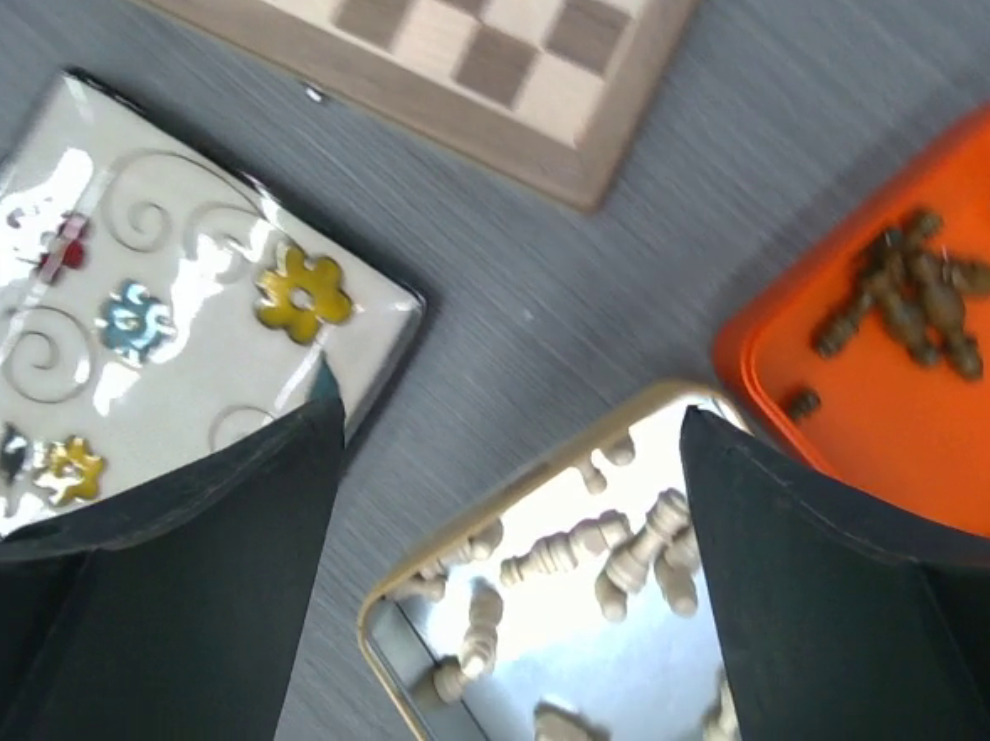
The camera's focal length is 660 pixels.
quick check: the orange tray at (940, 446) left or right of the tool tip
1: left
2: right

2

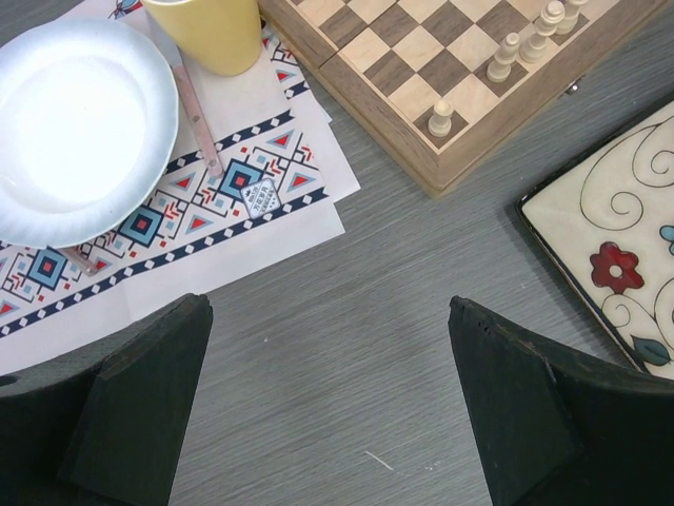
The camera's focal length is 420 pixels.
quick check: the white plate at (90, 94) left or right of the tool tip
1: right
2: left

2

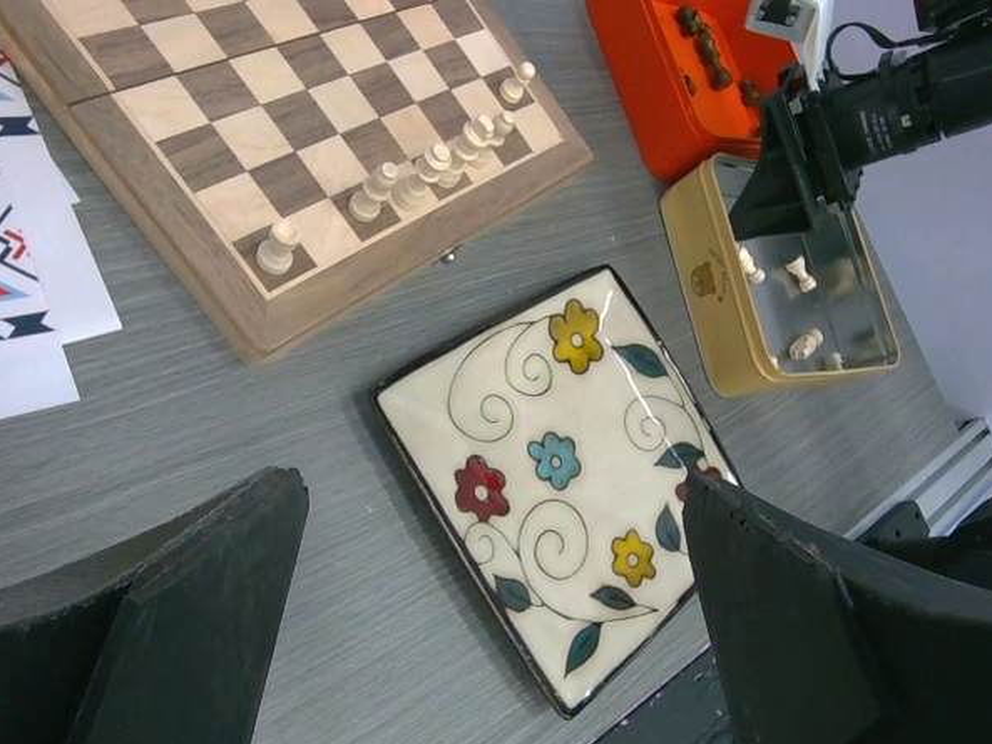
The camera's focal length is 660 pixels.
quick check: the board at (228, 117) left or right of the tool tip
1: right
2: left

2

